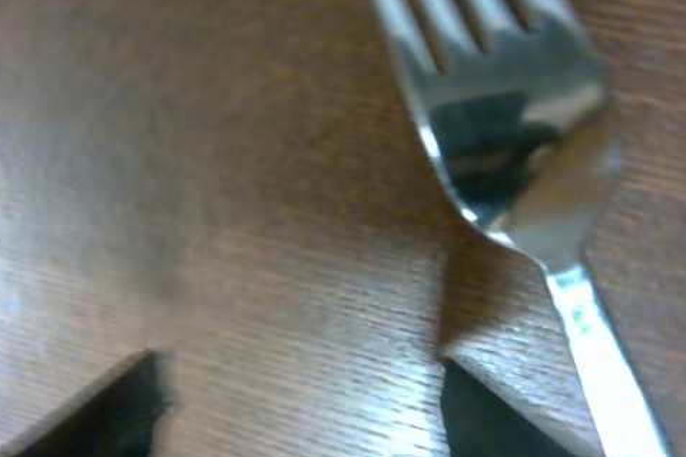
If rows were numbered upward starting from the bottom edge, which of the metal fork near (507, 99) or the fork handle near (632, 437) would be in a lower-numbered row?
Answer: The fork handle
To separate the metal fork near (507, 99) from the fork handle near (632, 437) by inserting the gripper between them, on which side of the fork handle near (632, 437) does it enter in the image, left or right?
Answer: Left
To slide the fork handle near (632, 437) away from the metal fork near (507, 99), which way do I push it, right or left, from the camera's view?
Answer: Right
